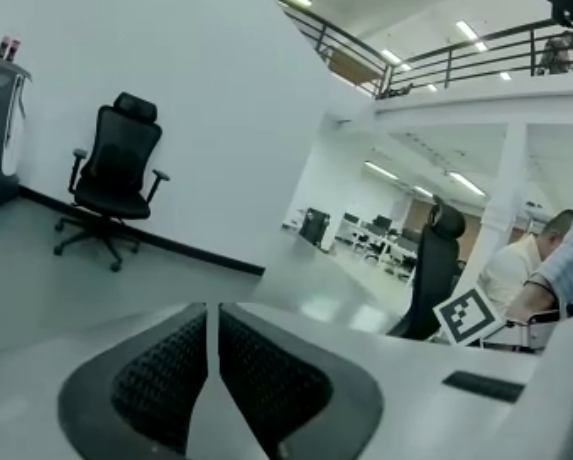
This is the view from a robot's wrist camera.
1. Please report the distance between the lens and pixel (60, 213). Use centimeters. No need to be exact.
Somewhere near 155 cm.
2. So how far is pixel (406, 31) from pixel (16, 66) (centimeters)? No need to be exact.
roughly 731 cm
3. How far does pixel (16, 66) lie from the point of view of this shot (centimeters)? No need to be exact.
About 81 cm.
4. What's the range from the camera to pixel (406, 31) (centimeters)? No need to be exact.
It's 506 cm away.
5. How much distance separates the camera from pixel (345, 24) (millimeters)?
Estimated at 5873 mm.
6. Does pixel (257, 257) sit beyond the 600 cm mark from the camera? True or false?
false
